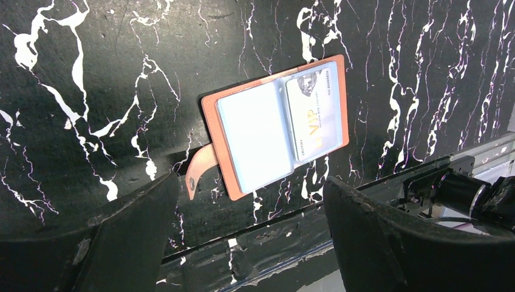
If a tool sits on the right side of the whitish credit card at (313, 107) in the camera's view and pushes it sideways, will the whitish credit card at (313, 107) move away from the gripper? No
Would pushing the whitish credit card at (313, 107) toward the gripper mean moving it rightward in the camera's view? No
